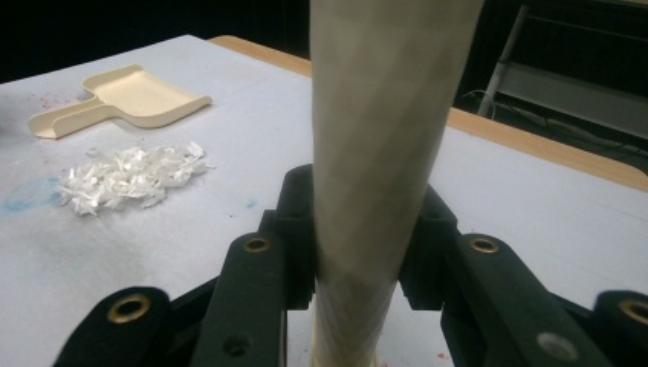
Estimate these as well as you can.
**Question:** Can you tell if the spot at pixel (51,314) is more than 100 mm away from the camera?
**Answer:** yes

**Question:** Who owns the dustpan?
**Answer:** Can't tell from the photo.

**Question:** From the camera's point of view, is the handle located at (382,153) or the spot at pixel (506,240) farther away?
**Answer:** the spot at pixel (506,240)

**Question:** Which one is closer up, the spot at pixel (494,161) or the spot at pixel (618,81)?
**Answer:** the spot at pixel (494,161)

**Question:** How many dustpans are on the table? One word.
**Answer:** One

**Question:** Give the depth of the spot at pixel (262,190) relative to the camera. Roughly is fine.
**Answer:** 334 mm

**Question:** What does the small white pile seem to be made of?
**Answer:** It looks like shredded bits of paper.

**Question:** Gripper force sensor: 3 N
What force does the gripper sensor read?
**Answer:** 3 N

